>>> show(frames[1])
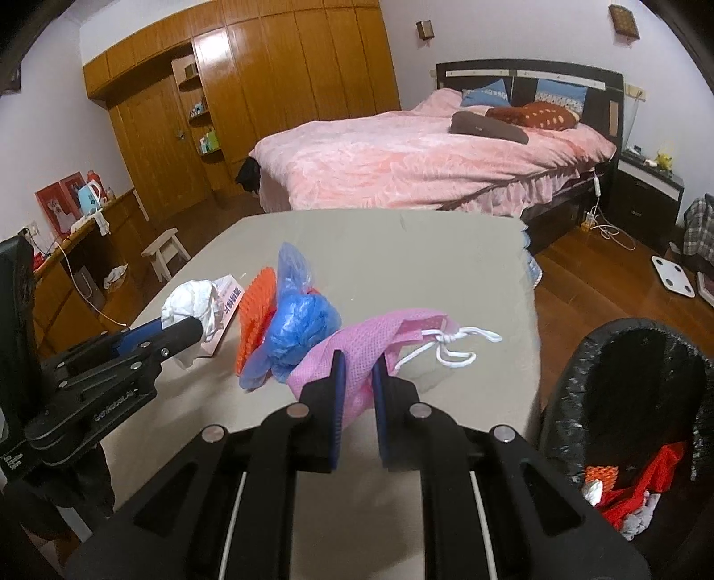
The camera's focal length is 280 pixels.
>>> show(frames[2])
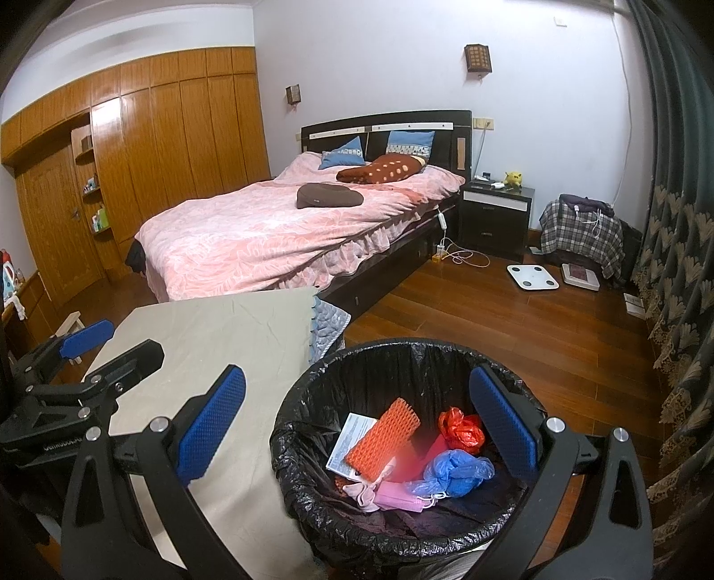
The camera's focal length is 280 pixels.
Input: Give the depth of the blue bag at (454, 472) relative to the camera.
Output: 0.29 m
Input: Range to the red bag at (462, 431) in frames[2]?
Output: 0.35 m
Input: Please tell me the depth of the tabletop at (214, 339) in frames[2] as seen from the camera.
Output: 0.49 m
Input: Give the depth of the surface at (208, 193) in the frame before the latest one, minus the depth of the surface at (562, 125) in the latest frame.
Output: 1.75 m
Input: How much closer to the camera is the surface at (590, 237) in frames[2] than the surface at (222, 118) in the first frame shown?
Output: 0.94 m
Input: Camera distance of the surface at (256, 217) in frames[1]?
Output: 0.56 m
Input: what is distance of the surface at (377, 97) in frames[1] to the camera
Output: 2.79 m
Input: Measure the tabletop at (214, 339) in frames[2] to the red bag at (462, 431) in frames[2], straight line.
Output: 0.48 m
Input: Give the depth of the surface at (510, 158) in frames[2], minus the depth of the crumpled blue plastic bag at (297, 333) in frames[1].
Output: 1.42 m
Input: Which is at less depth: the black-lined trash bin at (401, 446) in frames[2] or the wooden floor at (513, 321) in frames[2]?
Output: The black-lined trash bin
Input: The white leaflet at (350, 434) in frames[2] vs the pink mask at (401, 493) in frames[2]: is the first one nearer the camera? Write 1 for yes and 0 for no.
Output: 0
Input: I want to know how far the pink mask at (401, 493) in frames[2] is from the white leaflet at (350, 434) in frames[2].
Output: 0.12 m
